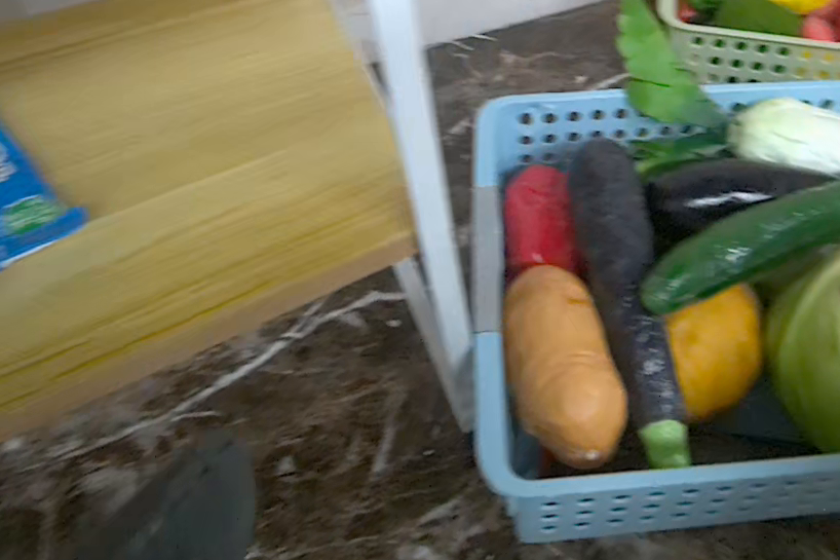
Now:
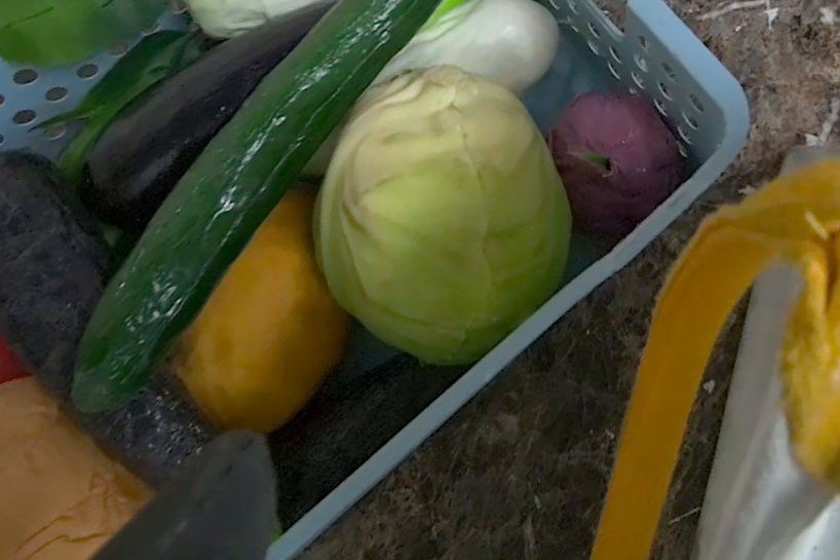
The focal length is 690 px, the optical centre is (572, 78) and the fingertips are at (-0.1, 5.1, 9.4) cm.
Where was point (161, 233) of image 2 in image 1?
[724, 233]
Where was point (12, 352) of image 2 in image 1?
[577, 249]
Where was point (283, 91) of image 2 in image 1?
[820, 202]
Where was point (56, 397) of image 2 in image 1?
[597, 289]
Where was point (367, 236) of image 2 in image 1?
out of view
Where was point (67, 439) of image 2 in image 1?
[592, 318]
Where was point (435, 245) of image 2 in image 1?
out of view
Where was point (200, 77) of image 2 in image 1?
[739, 169]
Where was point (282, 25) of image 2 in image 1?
[804, 171]
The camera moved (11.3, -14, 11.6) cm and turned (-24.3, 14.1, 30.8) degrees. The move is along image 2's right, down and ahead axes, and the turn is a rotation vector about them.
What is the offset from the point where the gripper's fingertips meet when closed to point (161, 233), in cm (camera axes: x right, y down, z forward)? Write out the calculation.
In image 1: (724, 233)
Lens distortion: small
Without the rotation = (724, 233) rotated by (24.3, -14.1, -30.8) degrees = (537, -106)
Disparity in x = 537 − 161 = 376 px
Pixels from centre = 537 − 572 = -35 px
Depth = (focal length × move right − pixels from centre × move ahead) / disparity = (690 × 11.3 − (-35) × 11.6) / 376 = (7797 − (-406)) / 376 = 8203 / 376 = 21.8 cm
Right of the camera ≈ -13.0 cm
Down from the camera ≈ 4.6 cm
From the fingertips = (right, down, depth) − fingertips = (-13.0, 4.6, 21.8) − (-0.1, 5.1, 9.4) = (-12.9, -0.5, 12.4) cm
If I closed now, would that point be between the fingertips? no
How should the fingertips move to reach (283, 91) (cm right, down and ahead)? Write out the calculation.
In image 1: (820, 202)
Lens distortion: small
Without the rotation = (820, 202) rotated by (24.3, -14.1, -30.8) degrees = (603, -182)
Disparity in x = 603 − 283 = 320 px
Pixels from centre = 603 − 572 = 31 px
Depth = (focal length × move right − pixels from centre × move ahead) / disparity = (690 × 11.3 − 31 × 11.6) / 320 = (7797 − 359.6) / 320 = 7437.4 / 320 = 23.2 cm
Right of the camera = (x − centre x) × depth / focal length = (283 − 572) × 23.2 / 690 = -9.7 cm
Down from the camera = (y − centre y) × depth / focal length = (91 − 78) × 23.2 / 690 = 0.4 cm
From the fingertips = (right, down, depth) − fingertips = (-9.7, 0.4, 23.2) − (-0.1, 5.1, 9.4) = (-9.6, -4.7, 13.8) cm
If I closed now, would that point be between the fingertips? no
